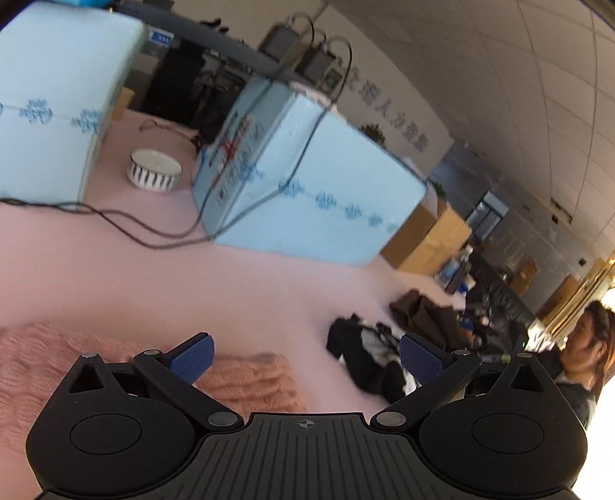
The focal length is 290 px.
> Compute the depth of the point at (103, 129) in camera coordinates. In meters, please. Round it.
0.32 meters
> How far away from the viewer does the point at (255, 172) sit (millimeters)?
409 millimeters
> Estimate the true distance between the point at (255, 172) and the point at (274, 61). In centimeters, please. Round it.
20 centimeters
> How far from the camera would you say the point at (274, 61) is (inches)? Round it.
15 inches
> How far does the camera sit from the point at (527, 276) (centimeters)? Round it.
443 centimeters
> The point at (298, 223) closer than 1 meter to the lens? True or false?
true
